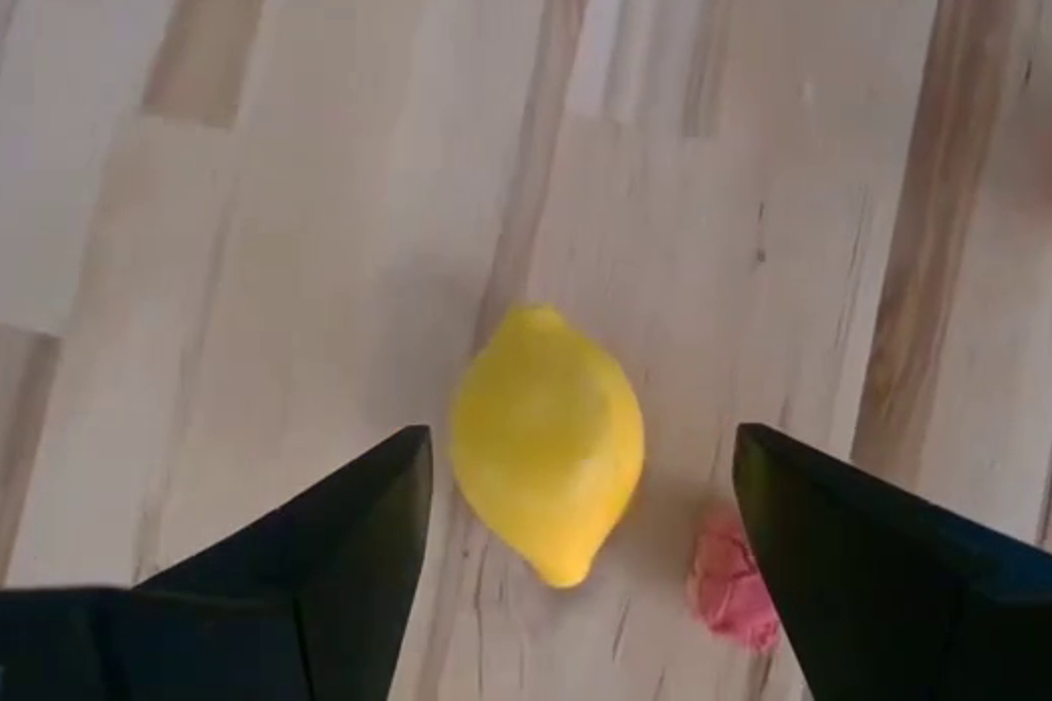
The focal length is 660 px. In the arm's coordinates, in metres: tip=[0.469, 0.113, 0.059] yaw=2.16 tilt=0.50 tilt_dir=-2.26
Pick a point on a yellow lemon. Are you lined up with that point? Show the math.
Yellow lemon: pixel (549, 444)
Going straight down, the gripper lands at: (598, 448)
Gap right in the picture ≈ -0.009 m
Gap up in the picture ≈ 0.000 m
Picture right, in the arm's axes = (cos(yaw), sin(yaw)) = (cos(2.16), sin(2.16)) = (-0.556, 0.831)
Picture up, in the arm's axes = (-sin(yaw), cos(yaw)) = (-0.831, -0.556)
Move = gap right × picture right + gap up × picture up = -0.009 × (-0.556, 0.831) + 0.000 × (-0.831, -0.556) = (0.005, -0.007) m
New position = tip + move = (0.469, 0.113) + (0.005, -0.007) = (0.474, 0.106) m
Distance to move = √(0.005² + (-0.007)²) = 0.009 m
Lined up (within 0.02 m)? 0.009 < 0.02, so yes
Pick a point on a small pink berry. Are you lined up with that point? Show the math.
Small pink berry: pixel (736, 579)
Going straight down, the gripper lands at: (598, 448)
Gap right in the picture ≈ 0.029 m
Gap up in the picture ≈ -0.029 m
Picture right, in the arm's axes = (cos(yaw), sin(yaw)) = (cos(2.16), sin(2.16)) = (-0.556, 0.831)
Picture up, in the arm's axes = (-sin(yaw), cos(yaw)) = (-0.831, -0.556)
Move = gap right × picture right + gap up × picture up = 0.029 × (-0.556, 0.831) + (-0.029) × (-0.831, -0.556) = (0.008, 0.040) m
New position = tip + move = (0.469, 0.113) + (0.008, 0.040) = (0.477, 0.153) m
Distance to move = √(0.008² + 0.040²) = 0.041 m
Lined up (within 0.02 m)? 0.041 ≥ 0.02, so no
